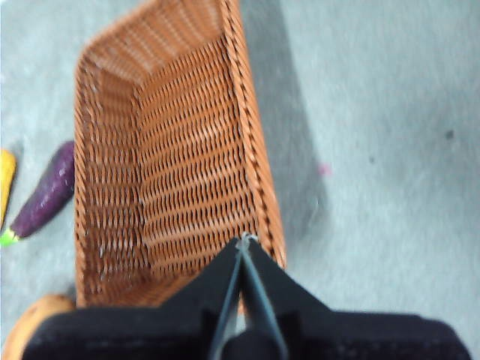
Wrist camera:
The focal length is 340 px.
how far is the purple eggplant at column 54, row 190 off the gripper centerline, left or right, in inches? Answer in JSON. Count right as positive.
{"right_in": -8.5}
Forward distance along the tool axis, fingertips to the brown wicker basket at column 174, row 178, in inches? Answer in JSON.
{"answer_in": 7.4}
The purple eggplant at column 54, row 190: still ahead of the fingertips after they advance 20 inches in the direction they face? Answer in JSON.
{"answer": false}
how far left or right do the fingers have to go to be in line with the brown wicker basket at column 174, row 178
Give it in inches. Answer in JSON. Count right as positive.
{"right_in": -2.7}
